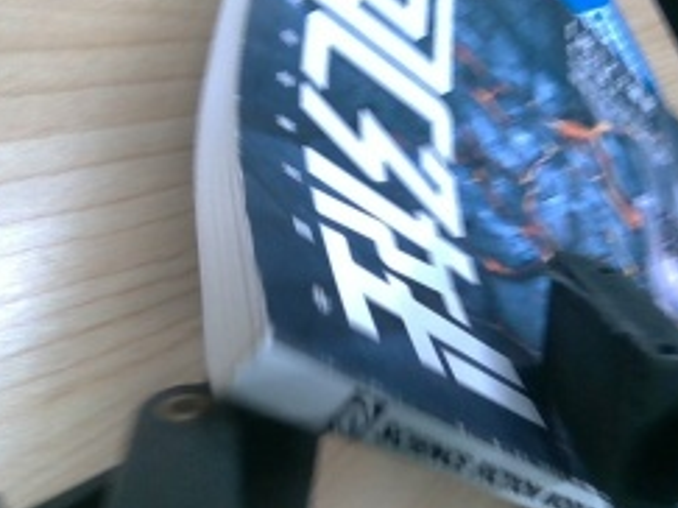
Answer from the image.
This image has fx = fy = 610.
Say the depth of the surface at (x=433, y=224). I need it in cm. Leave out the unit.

10.7

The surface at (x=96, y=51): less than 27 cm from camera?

yes

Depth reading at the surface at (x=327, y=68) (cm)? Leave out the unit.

10.1

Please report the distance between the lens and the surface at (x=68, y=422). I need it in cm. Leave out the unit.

12.4

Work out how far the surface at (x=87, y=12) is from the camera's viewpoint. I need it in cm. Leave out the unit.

15.9

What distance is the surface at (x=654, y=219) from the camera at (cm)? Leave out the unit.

19.8

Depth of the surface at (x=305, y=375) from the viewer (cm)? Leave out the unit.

6.7

